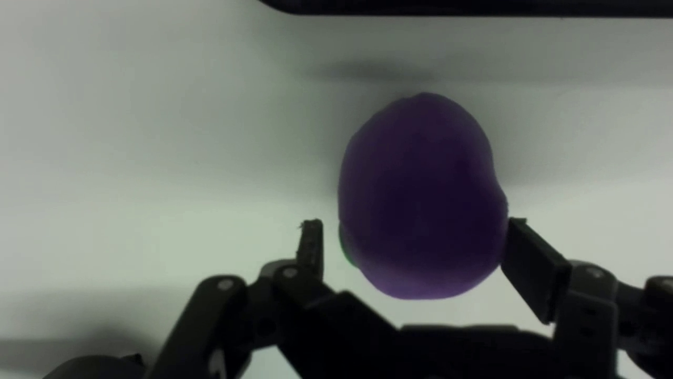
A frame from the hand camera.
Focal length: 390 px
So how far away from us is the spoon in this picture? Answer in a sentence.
There isn't a spoon in this view.
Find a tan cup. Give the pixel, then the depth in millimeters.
I can't find the tan cup in this picture.
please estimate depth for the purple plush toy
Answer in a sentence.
The purple plush toy lies at roughly 125 mm from the camera.
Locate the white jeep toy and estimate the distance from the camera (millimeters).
I don't see any white jeep toy in this image.
